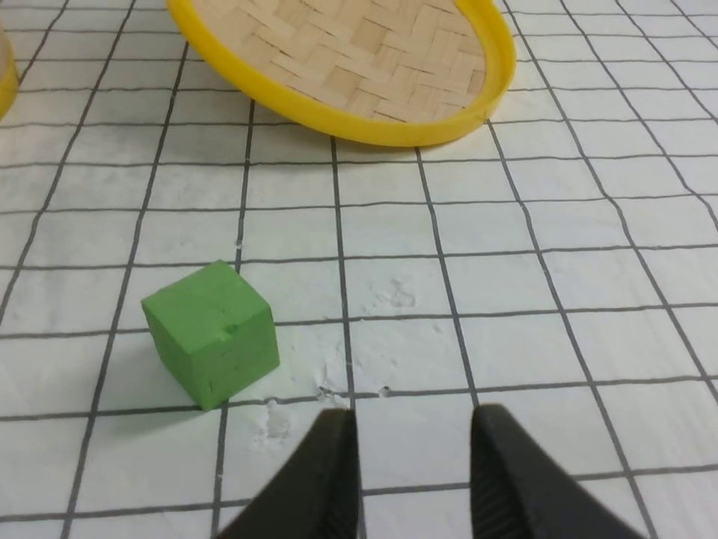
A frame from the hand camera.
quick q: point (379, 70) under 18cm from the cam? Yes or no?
No.
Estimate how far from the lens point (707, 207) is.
Approximately 35.0cm.
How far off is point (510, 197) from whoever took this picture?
Approximately 35.7cm.
